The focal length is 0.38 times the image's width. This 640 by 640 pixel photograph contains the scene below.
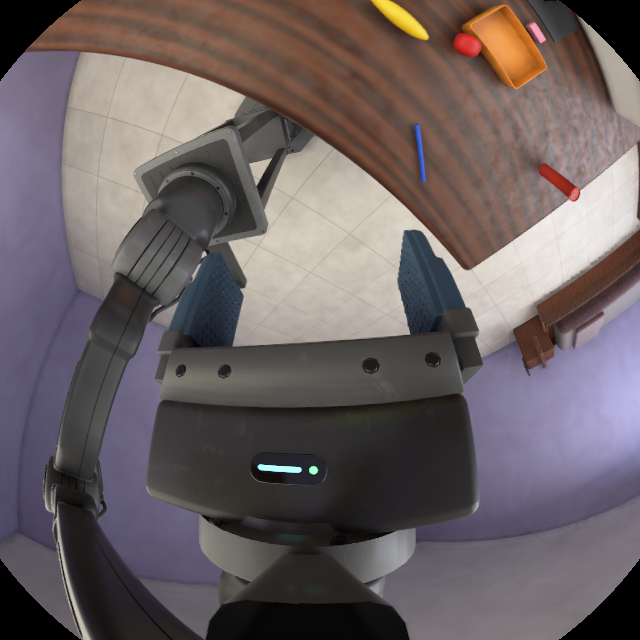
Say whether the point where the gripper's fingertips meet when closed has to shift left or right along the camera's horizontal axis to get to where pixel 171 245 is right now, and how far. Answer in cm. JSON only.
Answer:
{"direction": "left", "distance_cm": 15.1}

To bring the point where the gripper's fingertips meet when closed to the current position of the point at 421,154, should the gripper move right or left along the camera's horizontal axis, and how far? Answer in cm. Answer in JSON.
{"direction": "right", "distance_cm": 20.1}

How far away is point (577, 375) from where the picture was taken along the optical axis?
167.1 cm

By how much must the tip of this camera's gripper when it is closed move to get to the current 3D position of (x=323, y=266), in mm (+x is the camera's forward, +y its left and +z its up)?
(1514, -28, 341)

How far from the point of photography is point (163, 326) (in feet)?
7.382

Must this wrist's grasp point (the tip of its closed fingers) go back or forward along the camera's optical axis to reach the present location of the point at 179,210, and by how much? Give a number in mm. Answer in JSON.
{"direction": "forward", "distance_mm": 113}

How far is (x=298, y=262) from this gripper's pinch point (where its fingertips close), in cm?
153.3

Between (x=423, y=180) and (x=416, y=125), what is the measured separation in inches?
4.80

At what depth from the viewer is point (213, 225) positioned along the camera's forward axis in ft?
0.925

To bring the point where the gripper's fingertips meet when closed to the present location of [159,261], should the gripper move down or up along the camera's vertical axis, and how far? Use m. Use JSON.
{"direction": "up", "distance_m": 0.030}

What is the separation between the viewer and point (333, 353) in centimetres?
6.7

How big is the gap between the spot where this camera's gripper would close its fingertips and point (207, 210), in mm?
230

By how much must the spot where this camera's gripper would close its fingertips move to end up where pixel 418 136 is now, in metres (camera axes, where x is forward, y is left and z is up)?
(0.203, -0.187, 0.312)

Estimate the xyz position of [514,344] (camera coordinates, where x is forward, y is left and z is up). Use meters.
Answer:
(2.600, -2.732, -0.344)

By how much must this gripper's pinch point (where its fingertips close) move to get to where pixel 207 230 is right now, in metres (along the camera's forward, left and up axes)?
(0.147, 0.143, 0.087)

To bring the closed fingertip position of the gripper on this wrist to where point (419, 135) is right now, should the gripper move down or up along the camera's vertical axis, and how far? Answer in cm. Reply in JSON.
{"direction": "up", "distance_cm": 31.4}

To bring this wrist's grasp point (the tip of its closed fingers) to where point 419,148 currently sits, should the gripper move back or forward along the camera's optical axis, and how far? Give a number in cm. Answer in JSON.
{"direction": "forward", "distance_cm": 22.4}

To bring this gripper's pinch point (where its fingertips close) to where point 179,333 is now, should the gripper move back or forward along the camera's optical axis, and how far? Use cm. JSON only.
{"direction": "back", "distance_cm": 4.1}
